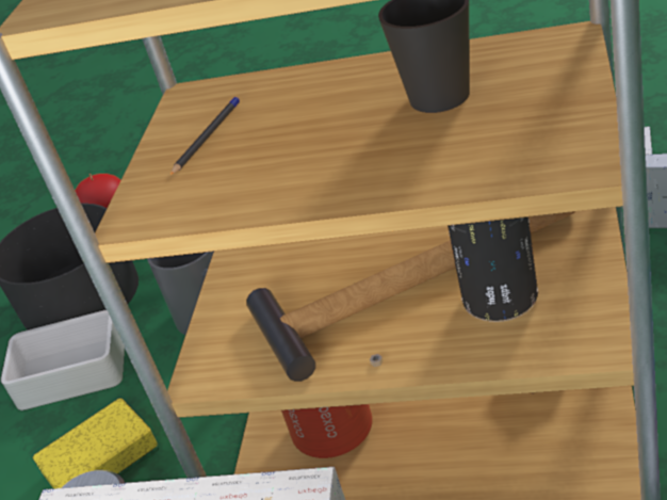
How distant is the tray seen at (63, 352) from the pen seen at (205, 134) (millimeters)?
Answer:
approx 528 mm
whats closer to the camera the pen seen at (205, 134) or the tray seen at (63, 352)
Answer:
The pen.
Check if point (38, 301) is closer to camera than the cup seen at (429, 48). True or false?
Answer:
False.
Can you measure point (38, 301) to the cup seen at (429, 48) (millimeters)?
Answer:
Just about 697 mm.
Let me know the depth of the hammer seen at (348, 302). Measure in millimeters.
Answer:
That's 881 mm.
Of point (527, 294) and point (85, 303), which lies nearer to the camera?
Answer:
Should be point (527, 294).
